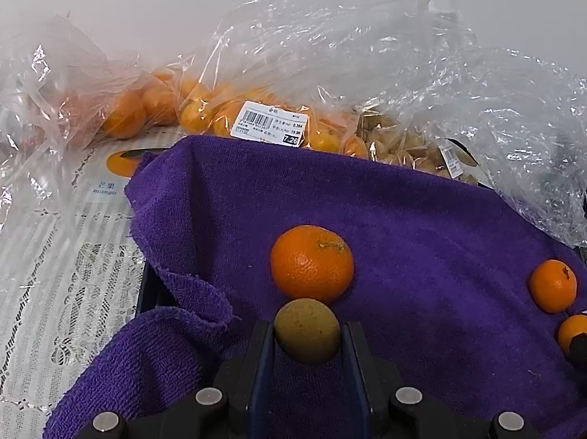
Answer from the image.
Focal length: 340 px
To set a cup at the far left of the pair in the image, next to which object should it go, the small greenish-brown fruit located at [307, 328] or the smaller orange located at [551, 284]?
the small greenish-brown fruit
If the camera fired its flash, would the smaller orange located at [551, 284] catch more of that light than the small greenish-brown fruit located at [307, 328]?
no
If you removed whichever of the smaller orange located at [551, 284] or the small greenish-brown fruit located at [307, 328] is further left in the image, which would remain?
the smaller orange
